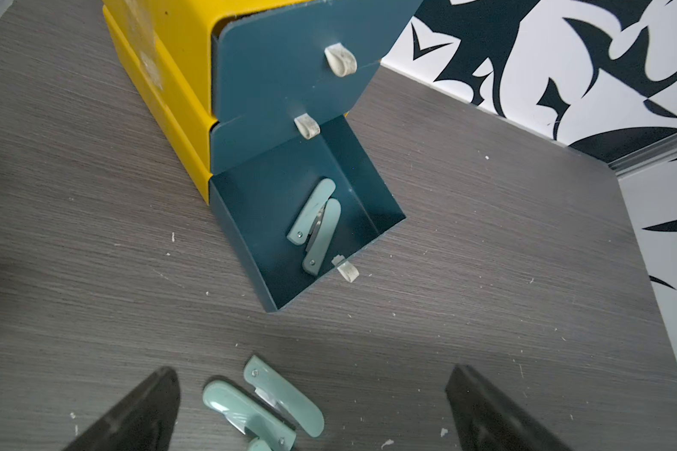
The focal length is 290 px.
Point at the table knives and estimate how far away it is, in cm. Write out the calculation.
Position in the image: (281, 397)
Edge pixels: (244, 365), (323, 430)
Span in pixels = √((323 − 244)² + (430 − 365)²) = 102 px
Actual span ≈ 10.0 cm
Depth = focal length × actual span ÷ span in pixels = 290 × 10.0 ÷ 102 = 28.4 cm
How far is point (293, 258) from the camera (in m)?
0.344
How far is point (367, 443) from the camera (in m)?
0.303
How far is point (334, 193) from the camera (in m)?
0.390
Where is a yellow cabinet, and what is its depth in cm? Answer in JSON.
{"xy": [167, 41], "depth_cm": 18.3}
